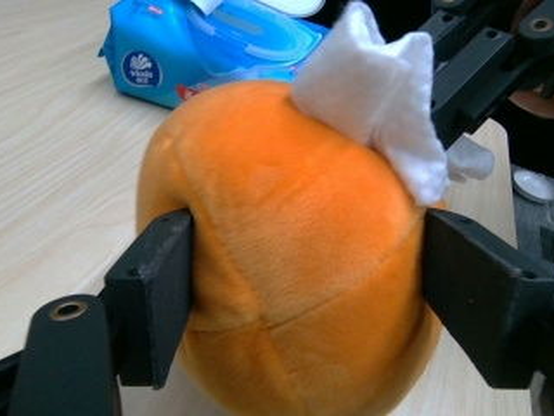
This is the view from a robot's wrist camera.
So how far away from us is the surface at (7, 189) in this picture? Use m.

0.227 m

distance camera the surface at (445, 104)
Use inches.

4.0 in

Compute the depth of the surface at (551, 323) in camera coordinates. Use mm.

65 mm

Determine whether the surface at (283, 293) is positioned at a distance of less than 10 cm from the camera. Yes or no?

yes

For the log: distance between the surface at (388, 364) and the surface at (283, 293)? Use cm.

3.2 cm

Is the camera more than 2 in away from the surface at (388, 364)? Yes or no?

yes

